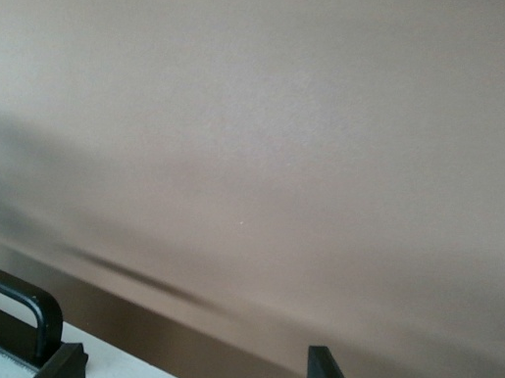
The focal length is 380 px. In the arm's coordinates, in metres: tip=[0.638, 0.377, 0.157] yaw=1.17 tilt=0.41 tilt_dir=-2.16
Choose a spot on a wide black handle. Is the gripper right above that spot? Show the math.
Wide black handle: at (43, 306)
Spot straight below the gripper: (284, 280)
Error right in the image ~ -0.090 m
Error up in the image ~ 0.012 m (as if seen from straight overhead; perspective puts the point's pixel below the landing spot)
Image right, in the arm's axes = (cos(yaw), sin(yaw)) = (cos(1.17), sin(1.17)) = (0.390, 0.921)
Image up, in the arm's axes = (-sin(yaw), cos(yaw)) = (-0.921, 0.390)
Move = error right * image right + error up * image up = -0.090 * (0.390, 0.921) + 0.012 * (-0.921, 0.390) = (-0.046, -0.078) m
Target = tip + move = (0.638, 0.377) + (-0.046, -0.078) = (0.592, 0.299) m
Length of the move = sqrt((-0.046)**2 + (-0.078)**2) = 0.091 m
Lined up (within 0.02 m)? 0.091 >= 0.02, so no
